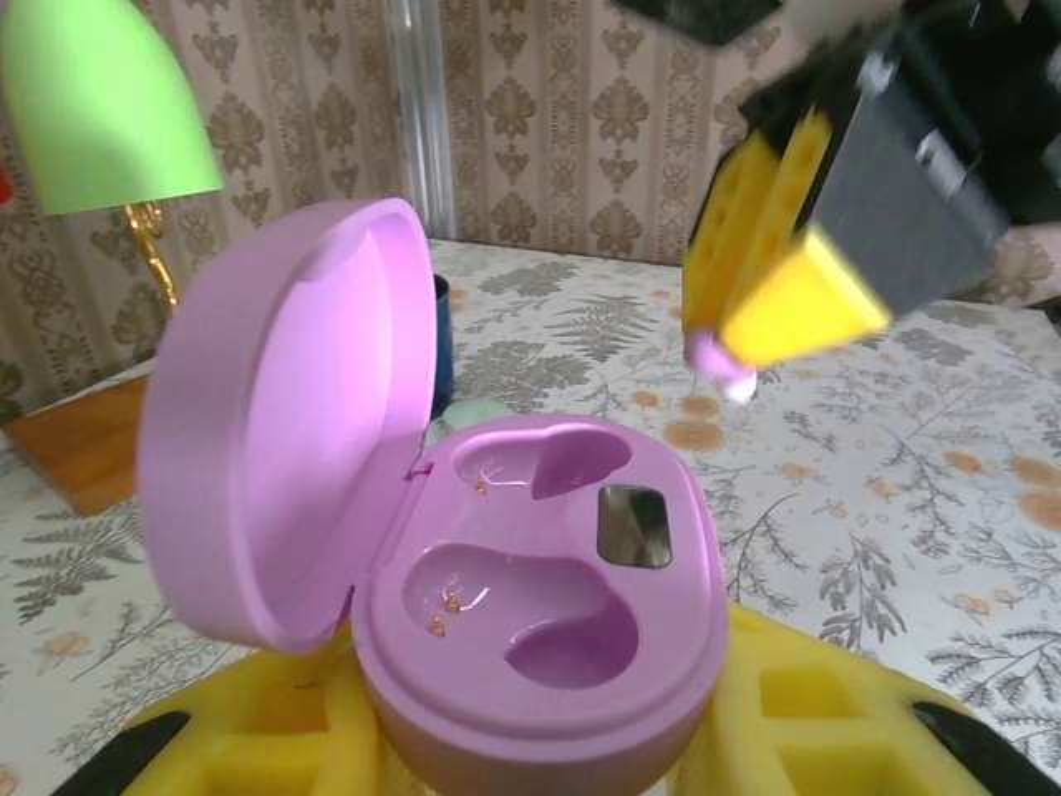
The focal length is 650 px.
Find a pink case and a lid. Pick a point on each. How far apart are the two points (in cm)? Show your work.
Pink case: pixel (300, 509), depth ~ 7.1 cm
Lid: pixel (292, 380), depth ~ 7.0 cm
Offset in the image plane ~ 1.4 cm
Depth offset = 7.1 - 7.0 = 0.1 cm
Distance = sqrt(offset in the image plane**2 + depth offset**2) = sqrt(1.4**2 + 0.1**2) = 1.4 cm
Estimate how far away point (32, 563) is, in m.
0.330
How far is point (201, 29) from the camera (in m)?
0.550
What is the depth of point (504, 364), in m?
0.526
